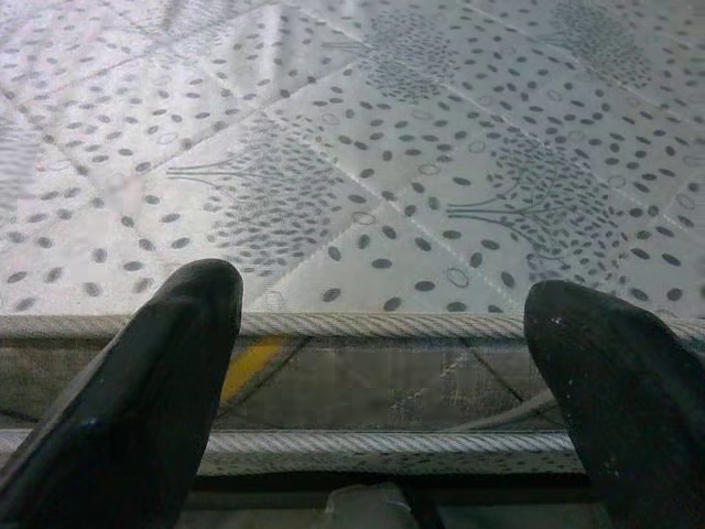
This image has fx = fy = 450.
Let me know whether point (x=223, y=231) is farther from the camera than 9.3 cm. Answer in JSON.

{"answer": true}

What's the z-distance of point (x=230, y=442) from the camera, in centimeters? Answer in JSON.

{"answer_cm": 22}

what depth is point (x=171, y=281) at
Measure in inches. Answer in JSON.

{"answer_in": 3}

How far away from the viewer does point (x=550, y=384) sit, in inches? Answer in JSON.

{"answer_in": 4}

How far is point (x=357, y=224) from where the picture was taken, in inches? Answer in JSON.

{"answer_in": 9}

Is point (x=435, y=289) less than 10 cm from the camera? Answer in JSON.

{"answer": false}

